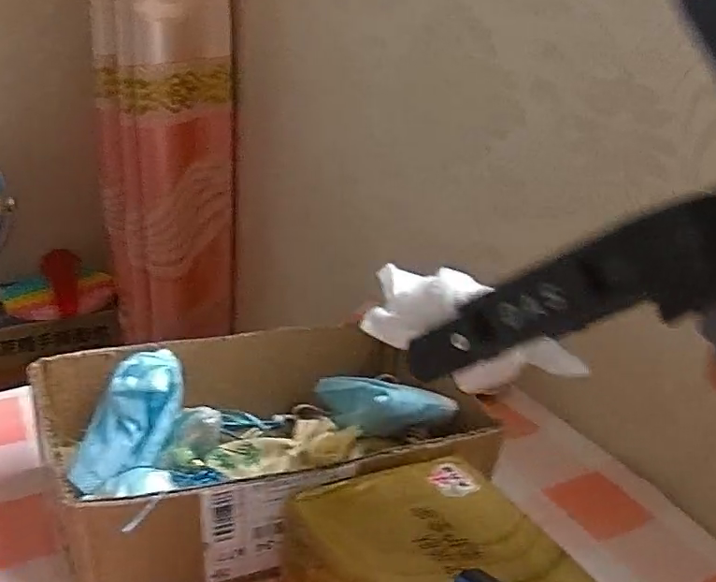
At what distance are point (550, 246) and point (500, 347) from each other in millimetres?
330

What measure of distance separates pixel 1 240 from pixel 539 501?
93.6cm

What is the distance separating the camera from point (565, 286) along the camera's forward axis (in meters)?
0.18

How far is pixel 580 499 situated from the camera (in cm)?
40.6

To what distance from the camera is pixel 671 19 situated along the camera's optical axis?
38.2 cm

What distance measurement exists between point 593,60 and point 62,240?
1057mm

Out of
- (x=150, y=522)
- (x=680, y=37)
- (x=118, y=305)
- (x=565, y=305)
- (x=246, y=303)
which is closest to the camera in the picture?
(x=565, y=305)

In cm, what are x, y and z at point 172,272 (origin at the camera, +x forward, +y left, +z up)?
(91.5, 24.7, 2.7)

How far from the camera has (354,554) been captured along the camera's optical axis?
25.8 centimetres

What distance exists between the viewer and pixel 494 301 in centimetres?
19.3

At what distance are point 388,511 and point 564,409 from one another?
0.26m

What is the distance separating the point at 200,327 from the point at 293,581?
2.340ft

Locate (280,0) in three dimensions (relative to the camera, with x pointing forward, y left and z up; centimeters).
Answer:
(77.7, 7.7, 34.8)

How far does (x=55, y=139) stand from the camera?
1163mm

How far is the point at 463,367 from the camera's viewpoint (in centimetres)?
20.5

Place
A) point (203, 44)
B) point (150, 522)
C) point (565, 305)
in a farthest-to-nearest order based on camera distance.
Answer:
point (203, 44) → point (150, 522) → point (565, 305)

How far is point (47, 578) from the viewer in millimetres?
297

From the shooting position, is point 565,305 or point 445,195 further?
point 445,195

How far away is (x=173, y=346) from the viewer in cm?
39.4

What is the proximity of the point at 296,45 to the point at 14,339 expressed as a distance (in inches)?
24.45

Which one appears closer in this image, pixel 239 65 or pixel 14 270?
pixel 239 65

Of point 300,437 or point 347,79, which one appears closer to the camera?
point 300,437

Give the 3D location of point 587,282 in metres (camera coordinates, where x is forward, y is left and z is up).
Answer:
(0.182, -0.062, 0.004)
